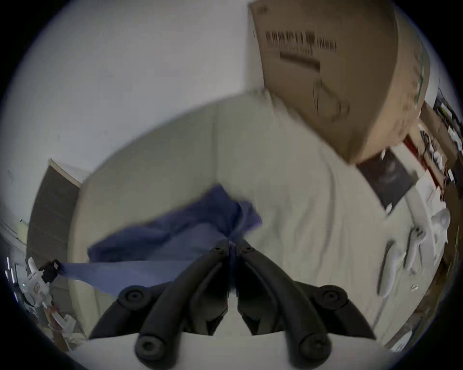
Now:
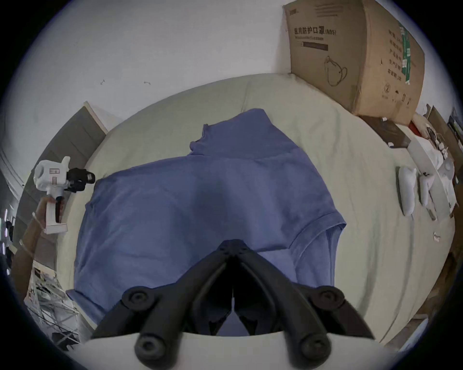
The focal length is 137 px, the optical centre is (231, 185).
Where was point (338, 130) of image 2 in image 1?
[330, 220]
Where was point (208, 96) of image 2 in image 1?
[167, 153]
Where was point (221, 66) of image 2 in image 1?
[178, 95]
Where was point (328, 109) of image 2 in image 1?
[319, 169]
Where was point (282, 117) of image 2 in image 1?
[261, 213]
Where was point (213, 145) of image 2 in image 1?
hidden
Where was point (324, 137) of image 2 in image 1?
[312, 243]
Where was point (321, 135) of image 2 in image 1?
[308, 240]
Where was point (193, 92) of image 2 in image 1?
[152, 140]
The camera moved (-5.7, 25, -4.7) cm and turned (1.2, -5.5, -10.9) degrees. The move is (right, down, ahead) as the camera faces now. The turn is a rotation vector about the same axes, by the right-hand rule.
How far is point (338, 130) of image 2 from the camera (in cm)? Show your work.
In image 1: (330, 220)
Lens distortion: too large to triangulate
Depth by eye ≈ 25.3 cm
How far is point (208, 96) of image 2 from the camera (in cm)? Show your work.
In image 1: (167, 153)
Lens distortion: too large to triangulate
Depth by eye ≈ 51.3 cm
